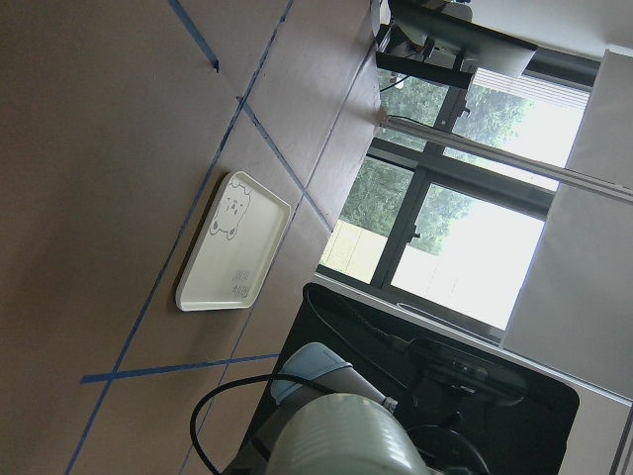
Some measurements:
i need the depth for the surface at <423, 59>
Report lengths in centimetres. Return JSON.
=> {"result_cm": 123.3}
How far off is the surface at <490, 52> from the surface at <423, 59>, in centimetres? Return JSON.
=> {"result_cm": 25.1}
Estimate the camera's range to the surface at <277, 184>. Report lengths in centimetres. Return JSON.
=> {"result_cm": 84.8}
the camera and the surface at <65, 438> less than 88 centimetres apart? Return JSON.
=> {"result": true}
